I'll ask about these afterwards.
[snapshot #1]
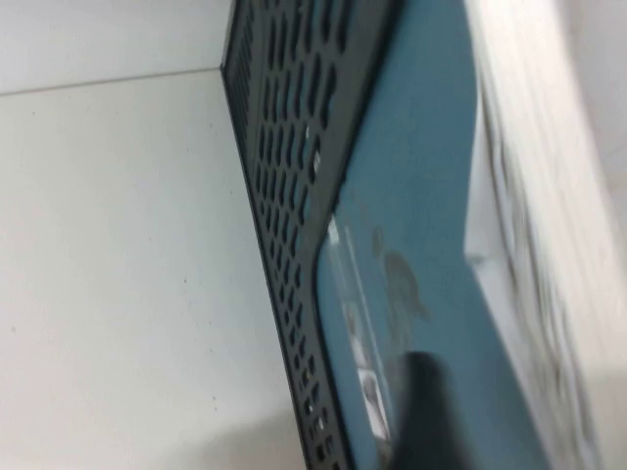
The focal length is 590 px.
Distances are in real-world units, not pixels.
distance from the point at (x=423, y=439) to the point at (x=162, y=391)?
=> 31.5 centimetres
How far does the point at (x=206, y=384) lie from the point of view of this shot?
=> 37.0 centimetres
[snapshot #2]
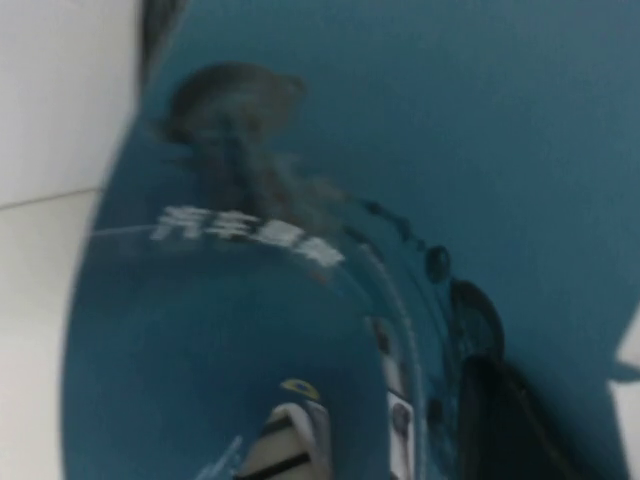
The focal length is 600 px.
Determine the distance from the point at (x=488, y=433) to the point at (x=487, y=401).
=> 1.0 centimetres
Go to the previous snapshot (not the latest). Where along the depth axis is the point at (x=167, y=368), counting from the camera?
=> 36.9 centimetres
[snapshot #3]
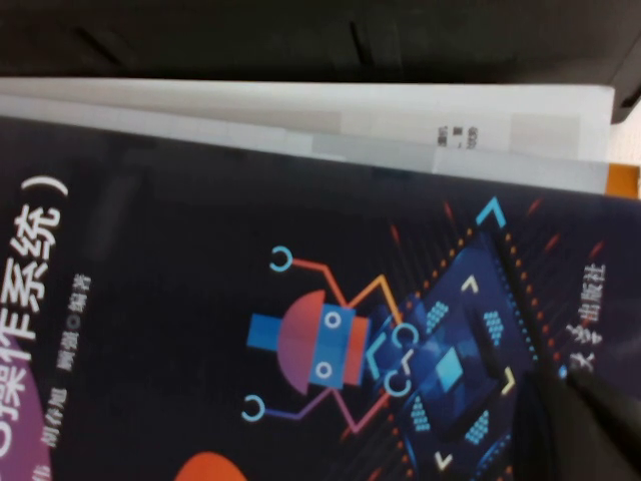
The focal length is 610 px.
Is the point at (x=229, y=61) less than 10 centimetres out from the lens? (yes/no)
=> no
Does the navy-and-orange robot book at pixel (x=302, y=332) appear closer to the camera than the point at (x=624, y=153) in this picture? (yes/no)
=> yes
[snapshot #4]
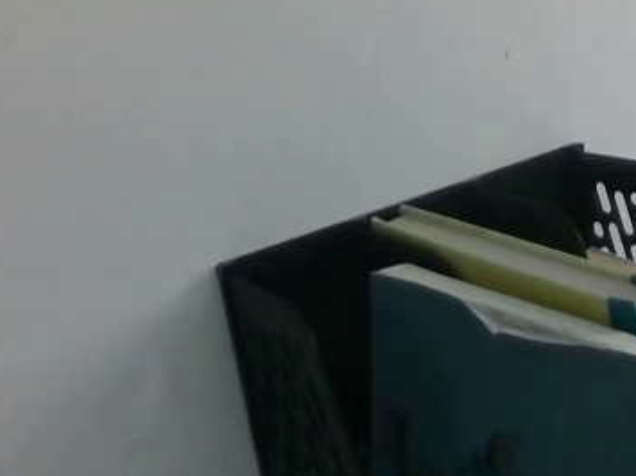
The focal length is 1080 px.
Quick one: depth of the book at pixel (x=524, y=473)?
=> 45.5 centimetres
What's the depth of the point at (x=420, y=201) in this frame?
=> 60.9 centimetres
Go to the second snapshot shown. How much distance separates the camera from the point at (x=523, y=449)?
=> 7.7 centimetres
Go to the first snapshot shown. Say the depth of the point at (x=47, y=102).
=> 37.0 centimetres
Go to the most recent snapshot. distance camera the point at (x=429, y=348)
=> 49.4 centimetres
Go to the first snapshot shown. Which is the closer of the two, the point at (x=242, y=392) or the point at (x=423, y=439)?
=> the point at (x=423, y=439)
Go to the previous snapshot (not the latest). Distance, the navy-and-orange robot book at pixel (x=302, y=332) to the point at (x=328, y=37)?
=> 8.3 centimetres
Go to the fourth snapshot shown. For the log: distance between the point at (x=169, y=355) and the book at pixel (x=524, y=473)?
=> 18.9 centimetres
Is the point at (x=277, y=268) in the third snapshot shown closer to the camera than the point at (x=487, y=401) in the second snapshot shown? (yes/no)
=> no
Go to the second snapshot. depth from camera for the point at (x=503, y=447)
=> 7.8 centimetres
